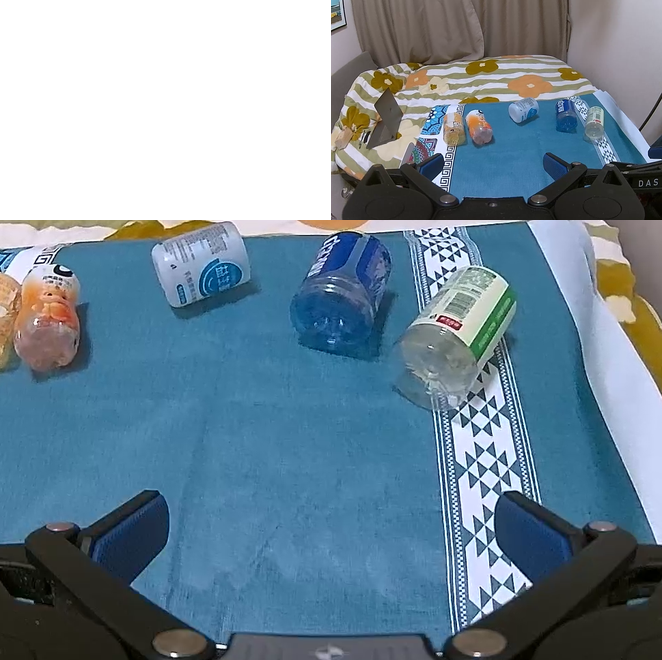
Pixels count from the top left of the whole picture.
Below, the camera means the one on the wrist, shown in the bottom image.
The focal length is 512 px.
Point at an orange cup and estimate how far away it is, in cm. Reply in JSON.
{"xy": [49, 321], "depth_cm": 37.3}
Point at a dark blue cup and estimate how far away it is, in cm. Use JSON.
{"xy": [342, 291], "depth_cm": 37.2}
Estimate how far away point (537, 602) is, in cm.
6.4
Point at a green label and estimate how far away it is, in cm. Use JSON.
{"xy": [457, 335], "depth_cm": 34.2}
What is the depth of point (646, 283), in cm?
91.2
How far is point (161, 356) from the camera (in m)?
0.416
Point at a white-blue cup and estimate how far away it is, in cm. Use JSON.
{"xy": [201, 265], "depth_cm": 41.8}
